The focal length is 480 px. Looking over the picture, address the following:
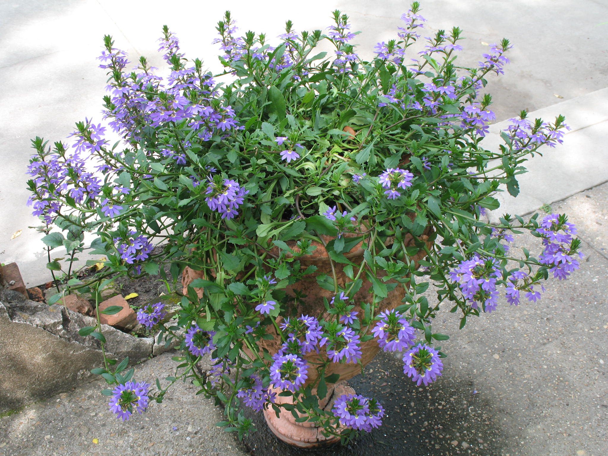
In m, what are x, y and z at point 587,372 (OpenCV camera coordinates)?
(1.31, 0.67, 2.22)

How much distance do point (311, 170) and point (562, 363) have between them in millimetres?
1709

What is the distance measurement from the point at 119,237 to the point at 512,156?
43.8 inches

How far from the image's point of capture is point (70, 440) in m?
1.93

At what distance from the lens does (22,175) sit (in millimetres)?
3213

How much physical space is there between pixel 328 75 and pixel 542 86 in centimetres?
361

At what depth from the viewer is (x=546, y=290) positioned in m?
2.66

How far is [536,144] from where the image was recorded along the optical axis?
142cm

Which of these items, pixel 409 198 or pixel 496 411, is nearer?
pixel 409 198

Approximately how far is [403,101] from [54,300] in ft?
3.59

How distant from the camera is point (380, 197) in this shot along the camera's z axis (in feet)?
3.98

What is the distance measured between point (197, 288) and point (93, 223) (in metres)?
0.35

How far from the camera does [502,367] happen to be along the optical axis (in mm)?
2250

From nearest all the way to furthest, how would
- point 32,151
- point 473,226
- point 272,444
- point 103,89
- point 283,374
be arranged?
point 283,374 < point 473,226 < point 272,444 < point 32,151 < point 103,89

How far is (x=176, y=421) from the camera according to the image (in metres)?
2.01

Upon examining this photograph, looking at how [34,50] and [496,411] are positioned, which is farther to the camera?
[34,50]

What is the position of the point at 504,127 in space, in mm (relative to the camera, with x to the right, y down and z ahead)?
(1526, -768, 3656)

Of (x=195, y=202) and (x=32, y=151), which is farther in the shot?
(x=32, y=151)

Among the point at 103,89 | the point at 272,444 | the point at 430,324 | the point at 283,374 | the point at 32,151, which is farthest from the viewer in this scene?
the point at 103,89

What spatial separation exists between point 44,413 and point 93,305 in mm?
491

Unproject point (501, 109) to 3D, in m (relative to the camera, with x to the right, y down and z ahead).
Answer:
(1.68, -1.01, 4.09)

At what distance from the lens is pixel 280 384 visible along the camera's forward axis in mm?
1128

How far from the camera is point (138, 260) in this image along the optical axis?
1.26 metres
